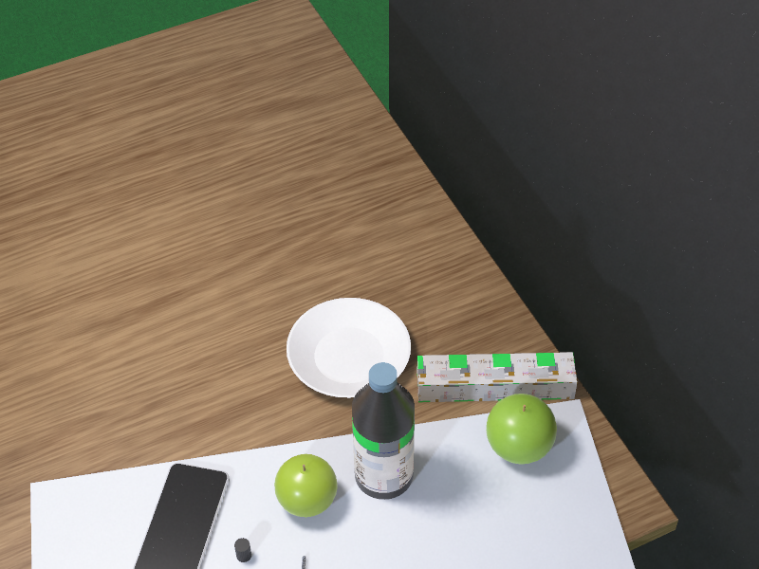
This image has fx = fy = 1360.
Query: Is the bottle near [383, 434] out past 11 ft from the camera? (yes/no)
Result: No
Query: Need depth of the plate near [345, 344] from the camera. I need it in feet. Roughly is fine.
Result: 6
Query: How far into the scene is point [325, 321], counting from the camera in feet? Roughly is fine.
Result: 6
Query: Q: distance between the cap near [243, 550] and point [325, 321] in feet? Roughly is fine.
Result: 1
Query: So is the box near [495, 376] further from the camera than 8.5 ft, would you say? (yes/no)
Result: No
